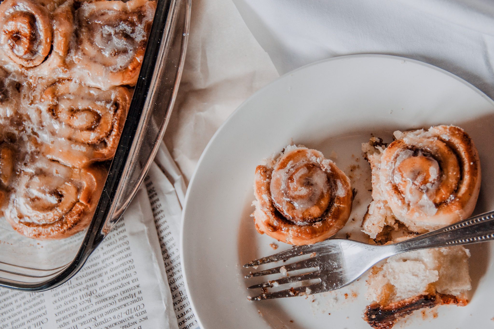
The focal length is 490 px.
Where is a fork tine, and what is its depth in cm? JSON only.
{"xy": [292, 292], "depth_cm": 33.4}
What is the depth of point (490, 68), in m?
0.32
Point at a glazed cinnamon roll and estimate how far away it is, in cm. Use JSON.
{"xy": [423, 179], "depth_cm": 29.9}
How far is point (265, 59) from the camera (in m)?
0.36
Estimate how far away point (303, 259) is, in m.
0.34
